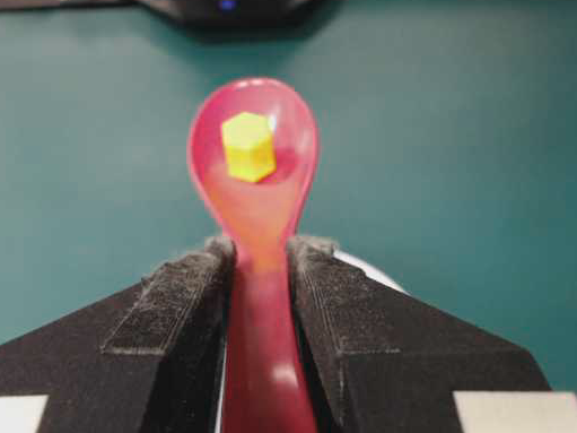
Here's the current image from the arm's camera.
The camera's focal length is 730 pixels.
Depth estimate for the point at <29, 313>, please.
About 421mm.
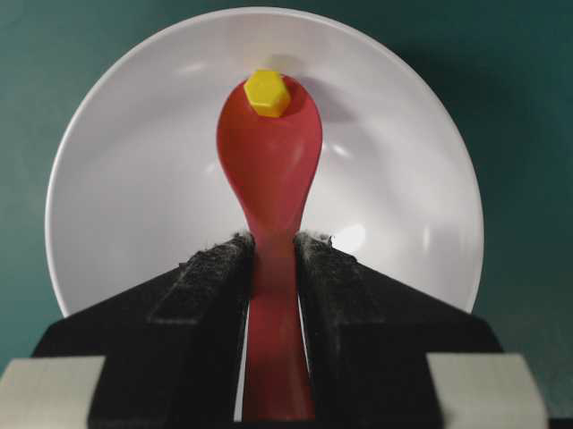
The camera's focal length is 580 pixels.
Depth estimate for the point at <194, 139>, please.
About 241mm.
